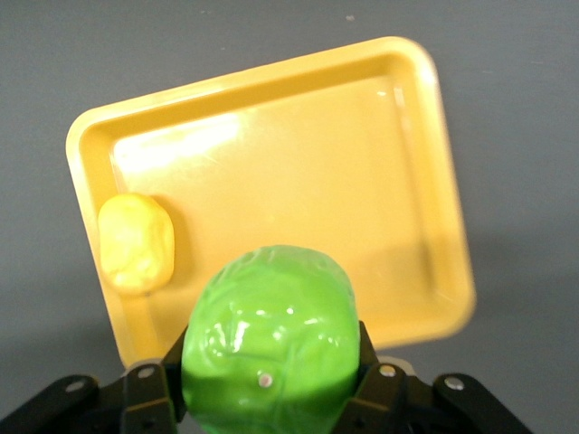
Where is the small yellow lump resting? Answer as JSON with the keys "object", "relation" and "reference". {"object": "small yellow lump", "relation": "in", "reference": "yellow tray"}
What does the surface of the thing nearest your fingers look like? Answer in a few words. Glossy, with a small pale dot
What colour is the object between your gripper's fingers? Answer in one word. Green
Where along the depth axis is the tray at pixel (298,180), counting from the camera? Round it. Say it as you would aloud. thirteen inches
